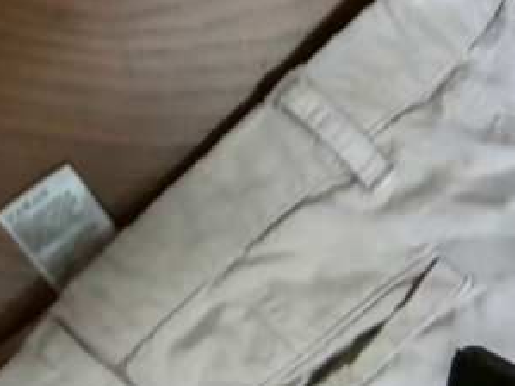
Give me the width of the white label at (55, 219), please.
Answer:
About 3.6 cm across.
